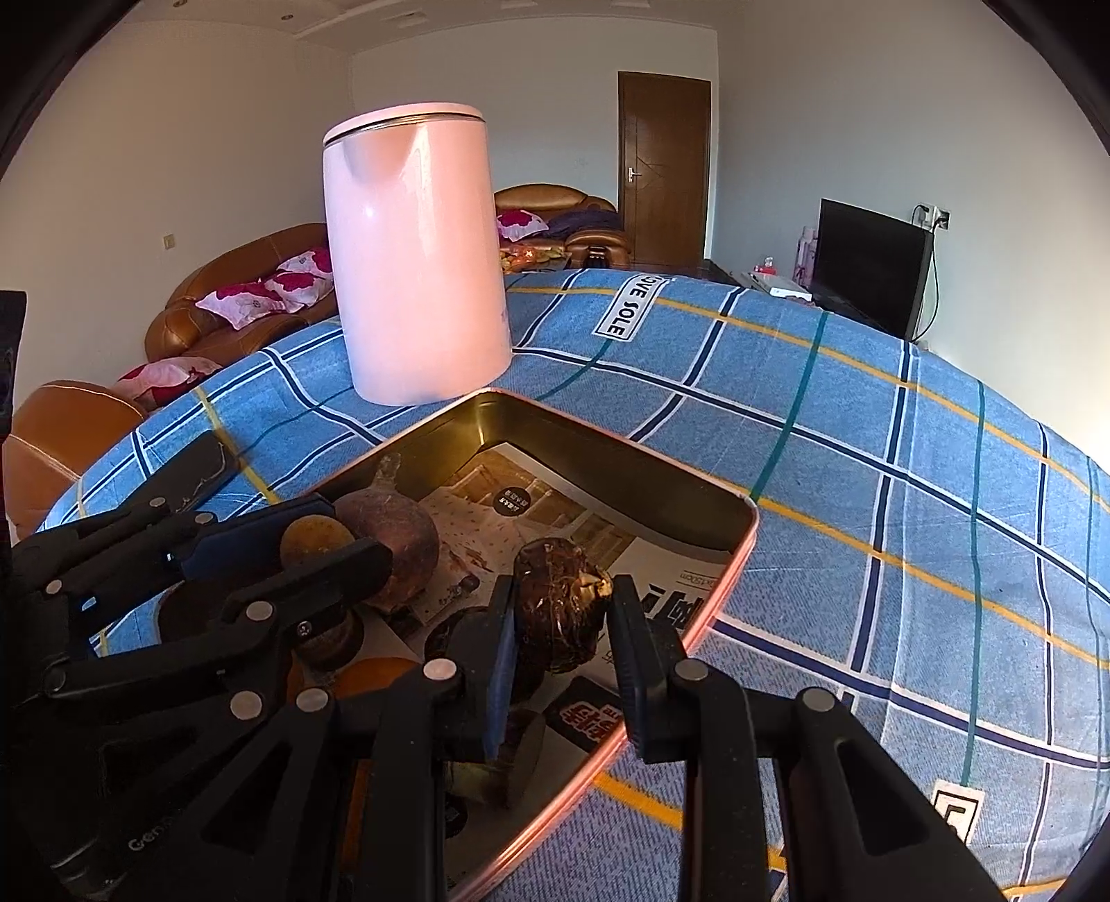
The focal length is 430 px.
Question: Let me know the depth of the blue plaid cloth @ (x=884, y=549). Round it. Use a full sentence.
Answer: The blue plaid cloth @ (x=884, y=549) has a depth from the camera of 18 centimeters.

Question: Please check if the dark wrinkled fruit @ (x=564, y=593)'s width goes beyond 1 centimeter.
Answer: Yes

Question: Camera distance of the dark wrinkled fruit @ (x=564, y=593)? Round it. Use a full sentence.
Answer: The dark wrinkled fruit @ (x=564, y=593) has a depth from the camera of 10 centimeters.

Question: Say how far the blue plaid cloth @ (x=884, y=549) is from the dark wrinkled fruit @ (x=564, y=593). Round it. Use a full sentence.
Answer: The real-world distance between the blue plaid cloth @ (x=884, y=549) and the dark wrinkled fruit @ (x=564, y=593) is approximately 19 centimeters.

